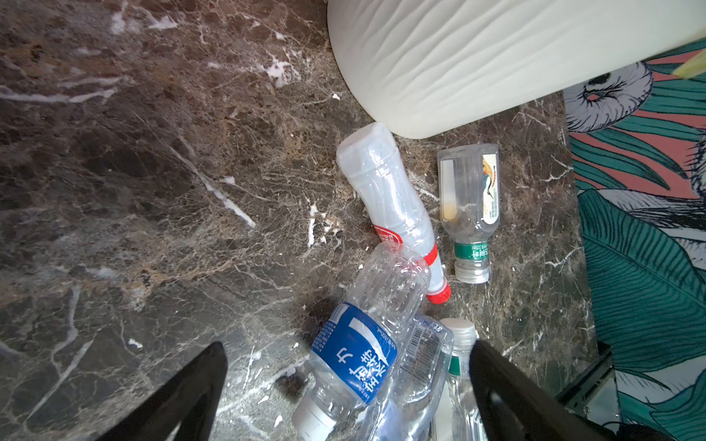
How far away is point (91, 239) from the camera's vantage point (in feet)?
0.53

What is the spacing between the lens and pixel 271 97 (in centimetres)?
23.4

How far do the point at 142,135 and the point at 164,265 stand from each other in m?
0.09

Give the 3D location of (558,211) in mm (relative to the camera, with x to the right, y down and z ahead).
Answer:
(454, -4, 529)

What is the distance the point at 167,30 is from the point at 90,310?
0.20 meters

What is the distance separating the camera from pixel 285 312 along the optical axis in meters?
0.22

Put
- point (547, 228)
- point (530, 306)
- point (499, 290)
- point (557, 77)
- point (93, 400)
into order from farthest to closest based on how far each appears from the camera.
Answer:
point (547, 228) > point (530, 306) > point (499, 290) > point (557, 77) > point (93, 400)

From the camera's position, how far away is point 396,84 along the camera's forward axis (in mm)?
235

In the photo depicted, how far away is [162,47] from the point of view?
0.634 feet

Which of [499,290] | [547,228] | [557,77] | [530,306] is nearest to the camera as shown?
[557,77]

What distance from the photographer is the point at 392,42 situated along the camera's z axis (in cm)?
20.8

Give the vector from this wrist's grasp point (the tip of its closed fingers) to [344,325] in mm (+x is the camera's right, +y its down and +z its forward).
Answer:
(-2, 34, 105)

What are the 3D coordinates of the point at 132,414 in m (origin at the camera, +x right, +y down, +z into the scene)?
(-0.053, 0.047, 0.062)

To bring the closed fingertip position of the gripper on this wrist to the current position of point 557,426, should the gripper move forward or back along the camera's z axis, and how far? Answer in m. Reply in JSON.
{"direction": "back", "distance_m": 0.035}

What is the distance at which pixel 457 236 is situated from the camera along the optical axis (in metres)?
0.31

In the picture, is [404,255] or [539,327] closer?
[404,255]

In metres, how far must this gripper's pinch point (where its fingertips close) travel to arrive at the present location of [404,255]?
0.14

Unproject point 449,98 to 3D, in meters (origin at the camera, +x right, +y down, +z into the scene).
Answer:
(0.093, -0.098, 0.225)

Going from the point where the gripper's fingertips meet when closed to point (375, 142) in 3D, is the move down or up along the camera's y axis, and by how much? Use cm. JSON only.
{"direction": "up", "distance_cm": 10.9}

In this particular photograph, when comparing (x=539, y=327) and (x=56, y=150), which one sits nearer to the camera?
(x=56, y=150)

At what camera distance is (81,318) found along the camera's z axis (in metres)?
0.16

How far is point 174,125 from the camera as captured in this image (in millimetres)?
192

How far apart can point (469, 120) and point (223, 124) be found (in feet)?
0.80

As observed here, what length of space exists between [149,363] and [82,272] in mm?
71

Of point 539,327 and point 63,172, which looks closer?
point 63,172

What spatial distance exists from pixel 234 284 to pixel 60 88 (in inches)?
6.61

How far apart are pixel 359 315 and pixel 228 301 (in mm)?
107
